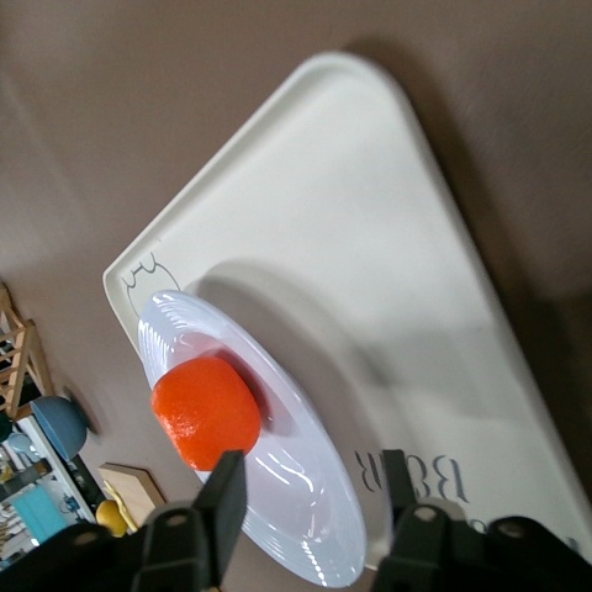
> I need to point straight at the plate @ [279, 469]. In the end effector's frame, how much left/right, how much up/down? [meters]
Left by 0.031 m and down by 0.071 m
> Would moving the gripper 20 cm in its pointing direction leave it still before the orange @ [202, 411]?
No
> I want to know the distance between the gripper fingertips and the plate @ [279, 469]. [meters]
~0.163 m
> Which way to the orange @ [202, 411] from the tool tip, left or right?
Left
